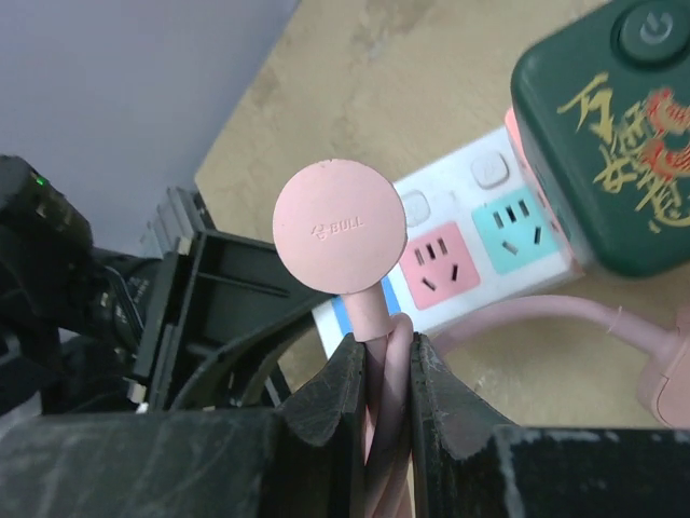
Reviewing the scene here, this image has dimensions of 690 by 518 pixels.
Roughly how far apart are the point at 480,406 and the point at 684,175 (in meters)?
0.07

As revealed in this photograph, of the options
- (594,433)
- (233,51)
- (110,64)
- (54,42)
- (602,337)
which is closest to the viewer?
(594,433)

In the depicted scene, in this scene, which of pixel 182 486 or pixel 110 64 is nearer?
pixel 182 486

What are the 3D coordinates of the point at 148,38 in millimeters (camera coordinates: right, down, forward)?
(-204, -231, 515)

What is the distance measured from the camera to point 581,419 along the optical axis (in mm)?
239

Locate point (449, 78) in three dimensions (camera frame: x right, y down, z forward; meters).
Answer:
(0.079, -0.137, 0.349)

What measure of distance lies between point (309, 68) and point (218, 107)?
171 mm

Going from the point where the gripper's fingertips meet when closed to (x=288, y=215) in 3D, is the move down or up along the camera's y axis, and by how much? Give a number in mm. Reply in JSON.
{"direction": "up", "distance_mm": 40}

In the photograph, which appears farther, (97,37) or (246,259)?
(97,37)

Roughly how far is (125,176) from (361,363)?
57.9 cm

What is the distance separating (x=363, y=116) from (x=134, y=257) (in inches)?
8.58

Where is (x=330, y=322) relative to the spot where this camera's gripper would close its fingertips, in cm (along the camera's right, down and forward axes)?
(-2.2, 0.5, 10.0)

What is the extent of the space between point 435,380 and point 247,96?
0.52 metres

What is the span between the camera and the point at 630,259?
104 mm

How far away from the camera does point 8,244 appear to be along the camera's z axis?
0.815 ft

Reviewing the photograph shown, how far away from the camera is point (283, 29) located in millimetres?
565

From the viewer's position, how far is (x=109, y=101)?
1.780 feet

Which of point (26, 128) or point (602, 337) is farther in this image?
point (26, 128)

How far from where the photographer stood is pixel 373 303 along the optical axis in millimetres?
130

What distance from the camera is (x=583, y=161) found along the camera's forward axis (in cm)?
10.9

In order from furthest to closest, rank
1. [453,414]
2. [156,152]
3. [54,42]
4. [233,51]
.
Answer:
[156,152], [233,51], [54,42], [453,414]

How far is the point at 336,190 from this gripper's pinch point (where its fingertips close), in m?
0.05

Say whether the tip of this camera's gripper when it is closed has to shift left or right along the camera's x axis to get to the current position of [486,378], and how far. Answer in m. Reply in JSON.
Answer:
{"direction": "right", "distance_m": 0.074}

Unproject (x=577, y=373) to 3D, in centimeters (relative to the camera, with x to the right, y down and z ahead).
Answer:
(12.8, 6.4, 24.5)

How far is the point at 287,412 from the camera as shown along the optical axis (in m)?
0.08

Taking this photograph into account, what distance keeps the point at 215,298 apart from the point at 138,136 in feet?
1.33

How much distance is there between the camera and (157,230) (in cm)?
65.8
